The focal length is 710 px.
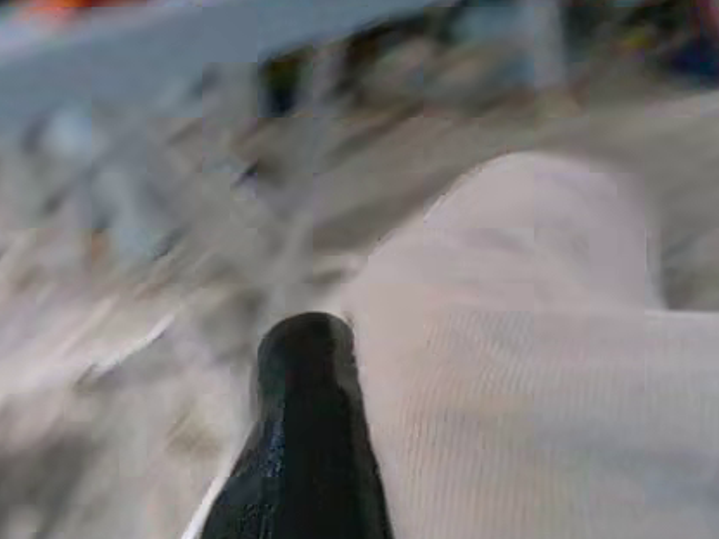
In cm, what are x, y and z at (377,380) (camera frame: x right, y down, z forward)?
(0.2, 1.0, 6.6)

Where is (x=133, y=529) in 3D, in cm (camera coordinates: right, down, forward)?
(-30.5, 35.2, 91.8)

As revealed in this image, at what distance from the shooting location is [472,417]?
0.06 m

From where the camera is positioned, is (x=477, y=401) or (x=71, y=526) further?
(x=71, y=526)

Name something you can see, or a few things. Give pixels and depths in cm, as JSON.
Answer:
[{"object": "white cloth", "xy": [591, 432], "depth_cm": 6.3}]

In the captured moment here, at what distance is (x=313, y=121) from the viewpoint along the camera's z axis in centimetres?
71.6

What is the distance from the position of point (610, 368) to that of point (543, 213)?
65 millimetres

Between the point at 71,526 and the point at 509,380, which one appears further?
the point at 71,526

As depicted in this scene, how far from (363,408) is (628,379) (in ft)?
0.08

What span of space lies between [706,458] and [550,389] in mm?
14

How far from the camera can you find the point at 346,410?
62 mm

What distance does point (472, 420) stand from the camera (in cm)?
6.2

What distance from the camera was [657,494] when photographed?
2.36 inches

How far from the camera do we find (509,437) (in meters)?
0.06

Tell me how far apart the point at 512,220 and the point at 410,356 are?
61 mm

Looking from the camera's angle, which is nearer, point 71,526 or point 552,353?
point 552,353

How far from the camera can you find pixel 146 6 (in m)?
0.37

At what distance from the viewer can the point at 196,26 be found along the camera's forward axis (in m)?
0.37
